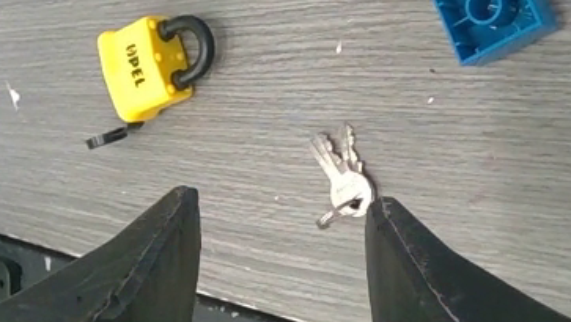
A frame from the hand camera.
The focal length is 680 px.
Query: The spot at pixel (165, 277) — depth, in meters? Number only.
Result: 0.110
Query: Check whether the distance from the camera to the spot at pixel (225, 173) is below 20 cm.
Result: No.
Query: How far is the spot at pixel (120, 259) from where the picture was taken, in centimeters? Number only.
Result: 10.4
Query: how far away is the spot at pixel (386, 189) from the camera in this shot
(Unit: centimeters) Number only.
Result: 28.8
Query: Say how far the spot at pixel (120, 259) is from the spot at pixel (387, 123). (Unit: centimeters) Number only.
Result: 19.5
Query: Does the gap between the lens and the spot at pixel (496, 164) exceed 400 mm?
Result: No.
